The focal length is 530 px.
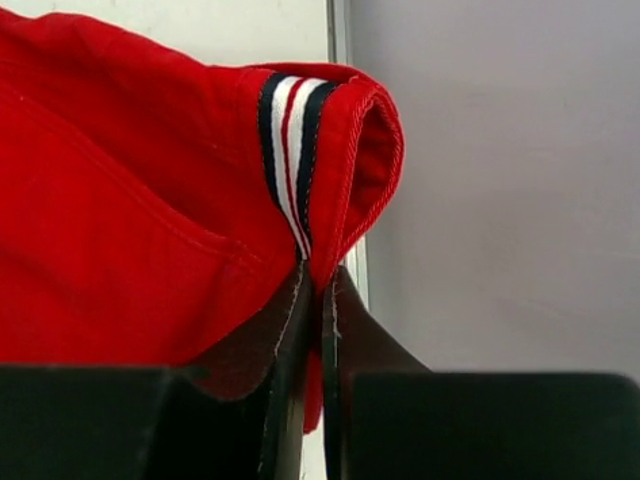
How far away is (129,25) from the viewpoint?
1.279 ft

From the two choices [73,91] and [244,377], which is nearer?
[244,377]

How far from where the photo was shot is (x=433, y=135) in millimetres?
361

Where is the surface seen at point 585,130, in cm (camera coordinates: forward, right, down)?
(23.6, 12.2, -5.1)

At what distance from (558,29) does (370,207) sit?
0.17m

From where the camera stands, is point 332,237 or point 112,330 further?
point 112,330

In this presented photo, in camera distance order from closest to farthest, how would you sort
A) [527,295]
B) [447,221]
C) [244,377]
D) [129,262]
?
[244,377], [129,262], [527,295], [447,221]

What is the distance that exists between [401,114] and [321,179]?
292 millimetres

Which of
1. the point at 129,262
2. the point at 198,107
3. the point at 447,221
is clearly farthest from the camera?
the point at 447,221

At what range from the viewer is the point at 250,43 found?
1.369 ft

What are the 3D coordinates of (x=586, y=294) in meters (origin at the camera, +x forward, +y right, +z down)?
(0.241, 0.124, 0.025)

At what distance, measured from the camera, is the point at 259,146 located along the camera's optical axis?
0.14m

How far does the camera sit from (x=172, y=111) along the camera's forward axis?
18.0 cm

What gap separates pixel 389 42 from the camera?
0.42m

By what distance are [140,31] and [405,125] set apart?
0.21m

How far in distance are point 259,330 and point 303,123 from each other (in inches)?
2.29

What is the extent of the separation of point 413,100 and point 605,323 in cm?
21.6

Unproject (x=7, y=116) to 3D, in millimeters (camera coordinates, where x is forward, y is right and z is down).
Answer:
(242, -142, -56)

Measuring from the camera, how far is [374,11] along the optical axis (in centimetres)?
43.9

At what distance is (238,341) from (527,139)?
229 millimetres

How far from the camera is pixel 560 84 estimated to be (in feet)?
0.81

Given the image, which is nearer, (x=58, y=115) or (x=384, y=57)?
(x=58, y=115)

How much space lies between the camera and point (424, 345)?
0.39 metres
